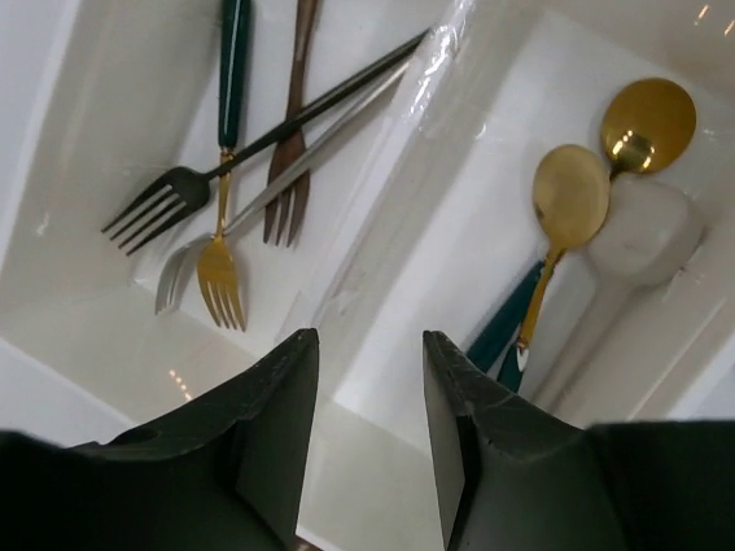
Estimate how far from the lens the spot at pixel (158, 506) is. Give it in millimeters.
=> 52 mm
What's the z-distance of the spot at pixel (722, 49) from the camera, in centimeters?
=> 19.6 cm
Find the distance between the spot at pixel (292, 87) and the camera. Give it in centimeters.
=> 27.0 cm
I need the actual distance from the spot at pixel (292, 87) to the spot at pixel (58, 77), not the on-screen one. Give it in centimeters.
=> 10.6 cm
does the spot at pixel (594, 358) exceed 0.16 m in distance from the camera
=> Yes
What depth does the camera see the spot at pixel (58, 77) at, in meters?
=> 0.209 m
